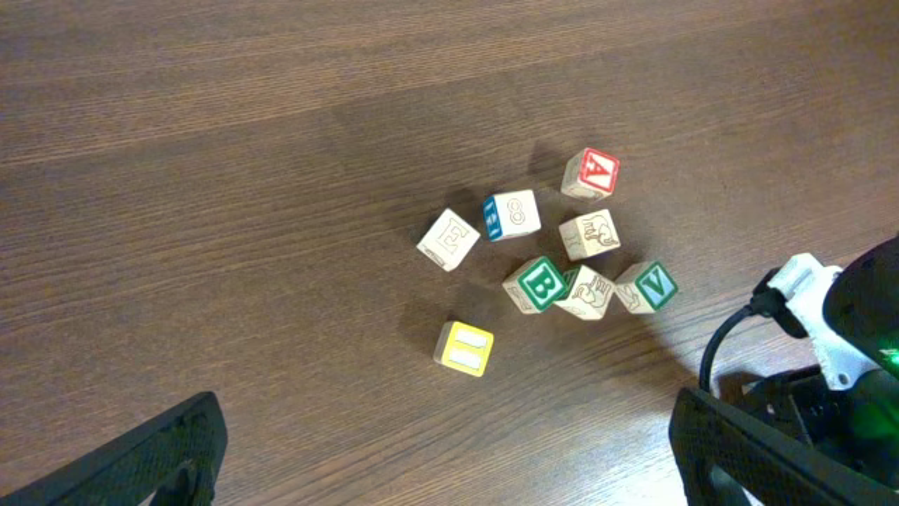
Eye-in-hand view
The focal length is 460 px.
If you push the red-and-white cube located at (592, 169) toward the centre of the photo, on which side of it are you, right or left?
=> right
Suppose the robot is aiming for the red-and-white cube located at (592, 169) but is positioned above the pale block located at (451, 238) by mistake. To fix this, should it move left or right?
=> right
